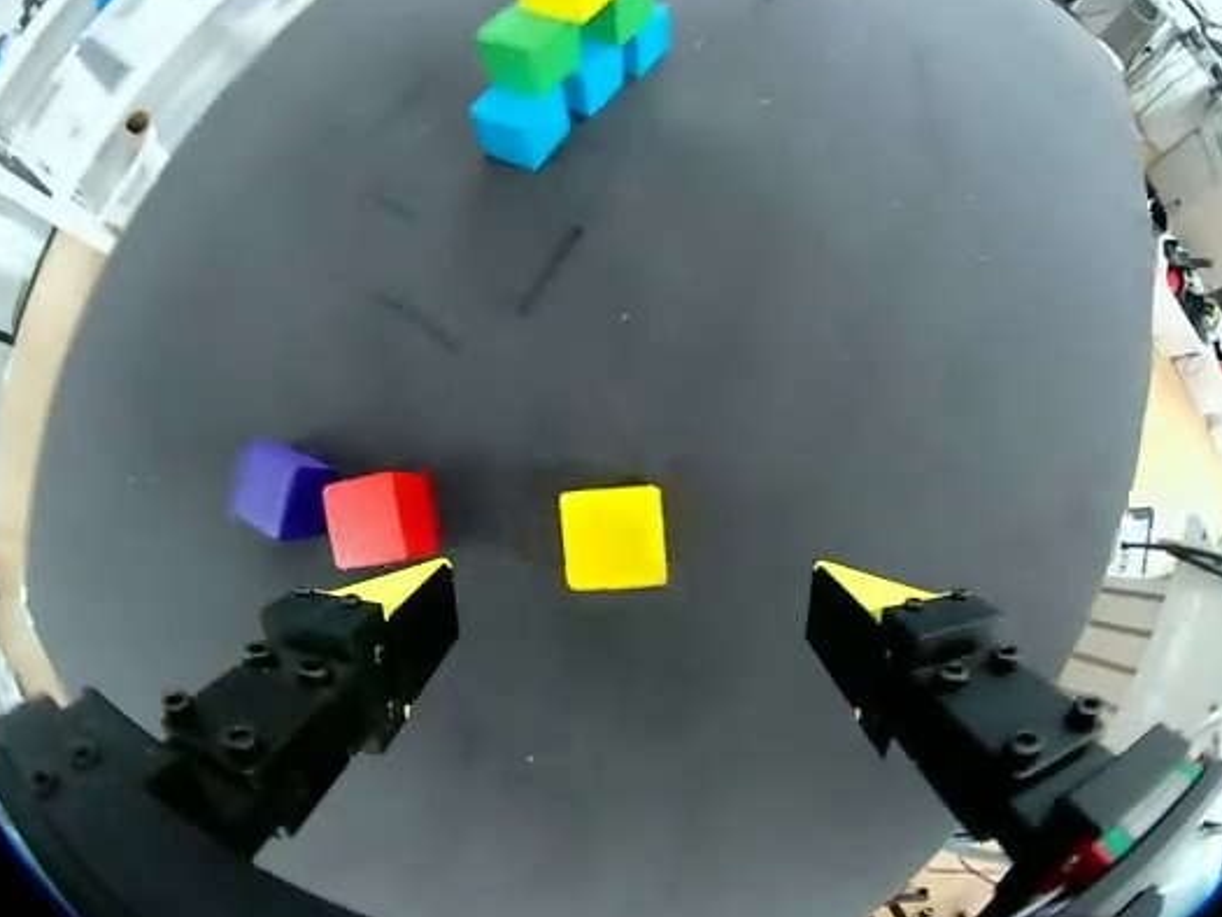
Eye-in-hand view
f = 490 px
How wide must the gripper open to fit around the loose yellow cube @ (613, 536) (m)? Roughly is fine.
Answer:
0.03 metres
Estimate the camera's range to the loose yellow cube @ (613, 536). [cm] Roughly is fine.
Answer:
14 centimetres
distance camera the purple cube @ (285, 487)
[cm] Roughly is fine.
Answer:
14 centimetres
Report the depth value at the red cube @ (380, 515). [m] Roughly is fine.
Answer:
0.14 metres
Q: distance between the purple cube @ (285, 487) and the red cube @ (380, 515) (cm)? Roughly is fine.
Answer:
4 centimetres
